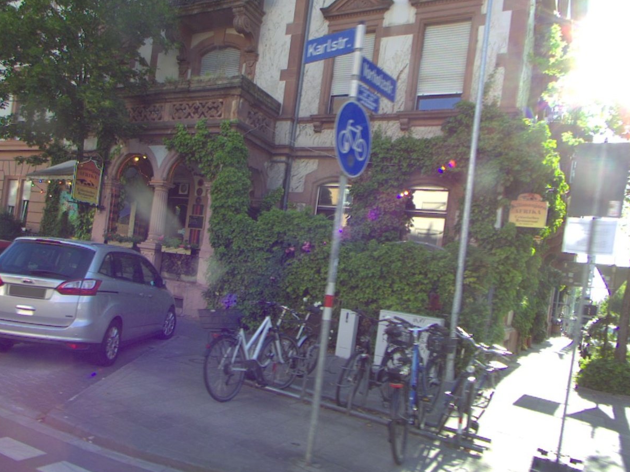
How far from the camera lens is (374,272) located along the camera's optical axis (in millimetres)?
10071

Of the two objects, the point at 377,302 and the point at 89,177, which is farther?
the point at 89,177

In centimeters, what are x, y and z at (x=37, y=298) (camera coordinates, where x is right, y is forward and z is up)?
(-346, 618, -74)

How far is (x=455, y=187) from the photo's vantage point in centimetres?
1214

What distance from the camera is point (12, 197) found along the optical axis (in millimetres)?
19661

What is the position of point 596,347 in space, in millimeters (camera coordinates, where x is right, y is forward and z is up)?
(6606, 12746, -2545)

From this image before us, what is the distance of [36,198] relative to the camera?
18624mm

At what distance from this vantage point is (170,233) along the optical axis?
16.3m

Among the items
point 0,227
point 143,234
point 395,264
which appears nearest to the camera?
point 395,264

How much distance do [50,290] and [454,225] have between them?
865cm

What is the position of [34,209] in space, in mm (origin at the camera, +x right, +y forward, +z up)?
(-10434, 18605, 982)

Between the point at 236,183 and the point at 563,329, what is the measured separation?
3956 cm

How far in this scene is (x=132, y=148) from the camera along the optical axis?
546 inches

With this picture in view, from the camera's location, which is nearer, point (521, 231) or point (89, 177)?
point (521, 231)

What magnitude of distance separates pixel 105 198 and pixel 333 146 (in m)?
12.0

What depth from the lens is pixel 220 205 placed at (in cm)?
1182

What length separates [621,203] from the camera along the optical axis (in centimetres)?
474

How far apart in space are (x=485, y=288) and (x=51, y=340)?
282 inches

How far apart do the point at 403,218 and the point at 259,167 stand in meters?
3.94

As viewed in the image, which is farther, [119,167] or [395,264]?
[119,167]

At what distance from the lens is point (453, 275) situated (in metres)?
9.67

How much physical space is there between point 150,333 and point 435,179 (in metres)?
7.26

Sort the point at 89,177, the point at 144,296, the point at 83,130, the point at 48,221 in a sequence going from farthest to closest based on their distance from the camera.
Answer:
the point at 48,221, the point at 89,177, the point at 83,130, the point at 144,296
